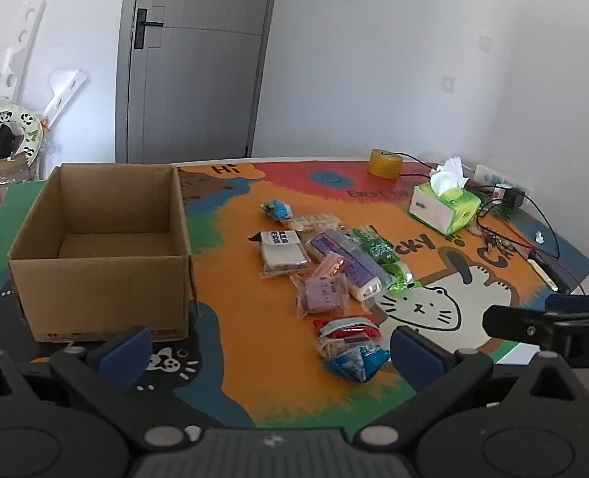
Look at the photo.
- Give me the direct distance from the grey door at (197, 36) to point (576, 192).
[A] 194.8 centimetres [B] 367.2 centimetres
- [A] 194.8 centimetres
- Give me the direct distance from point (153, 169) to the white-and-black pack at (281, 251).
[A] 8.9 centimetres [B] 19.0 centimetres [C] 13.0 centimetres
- [B] 19.0 centimetres
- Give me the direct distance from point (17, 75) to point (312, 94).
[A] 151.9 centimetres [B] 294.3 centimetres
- [A] 151.9 centimetres
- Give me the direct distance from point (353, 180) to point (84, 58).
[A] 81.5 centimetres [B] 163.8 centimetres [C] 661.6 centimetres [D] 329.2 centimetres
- [B] 163.8 centimetres
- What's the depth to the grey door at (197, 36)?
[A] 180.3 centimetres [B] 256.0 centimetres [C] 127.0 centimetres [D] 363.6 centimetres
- [A] 180.3 centimetres
